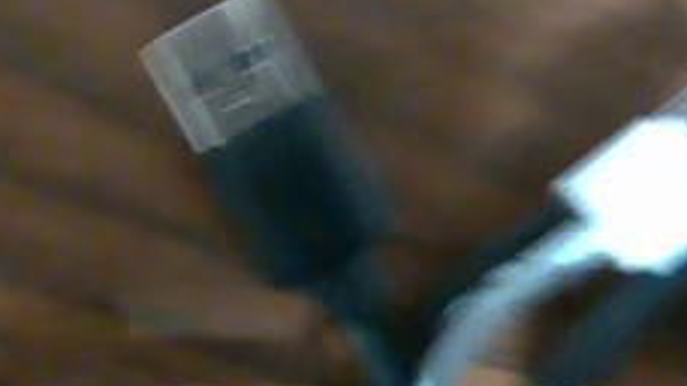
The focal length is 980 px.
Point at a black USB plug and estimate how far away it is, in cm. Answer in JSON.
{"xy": [233, 73], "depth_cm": 10.8}
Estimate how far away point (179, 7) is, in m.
0.105
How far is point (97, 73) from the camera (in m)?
0.102
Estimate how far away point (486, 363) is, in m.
0.129
